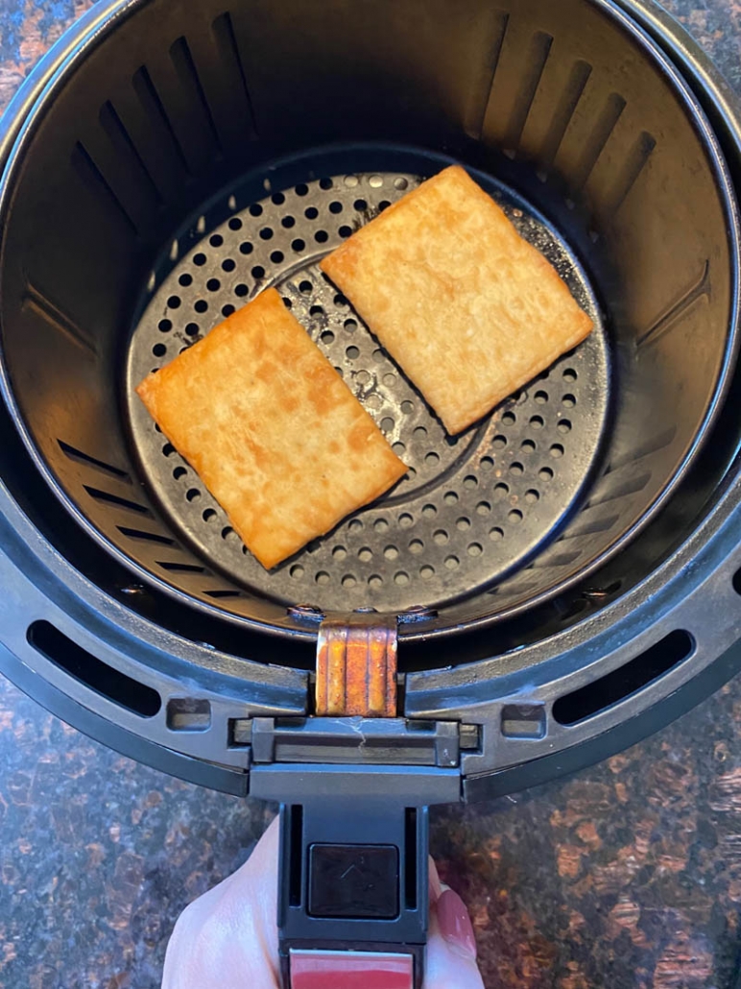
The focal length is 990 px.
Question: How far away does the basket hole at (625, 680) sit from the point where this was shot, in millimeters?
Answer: 287 mm

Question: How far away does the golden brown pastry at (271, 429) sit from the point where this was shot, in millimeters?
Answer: 387 mm

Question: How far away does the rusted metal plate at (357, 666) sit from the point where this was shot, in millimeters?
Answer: 284 mm

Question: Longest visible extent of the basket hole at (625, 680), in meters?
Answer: 0.046 m

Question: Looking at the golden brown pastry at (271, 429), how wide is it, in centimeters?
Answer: 6.6 cm

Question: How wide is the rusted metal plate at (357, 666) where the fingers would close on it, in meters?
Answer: 0.023 m

